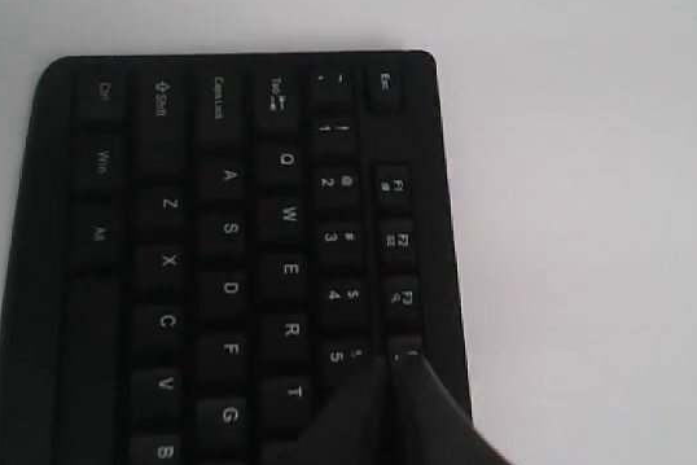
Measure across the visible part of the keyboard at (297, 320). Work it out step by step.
True size ~ 14.6 cm
Endpoints: (2, 326), (460, 318)
Size in pixels = sqrt((460 - 2)**2 + (326 - 318)**2) = 458 px
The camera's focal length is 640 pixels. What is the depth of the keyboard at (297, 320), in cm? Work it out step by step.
Depth = focal length * true size / size in pixels = 640 * 14.6 / 458 = 20.4 cm
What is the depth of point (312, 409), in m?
0.20
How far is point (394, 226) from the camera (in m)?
0.22
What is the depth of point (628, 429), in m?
0.22
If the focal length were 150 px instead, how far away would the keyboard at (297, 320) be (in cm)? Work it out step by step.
Depth = focal length * true size / size in pixels = 150 * 14.6 / 458 = 4.8 cm
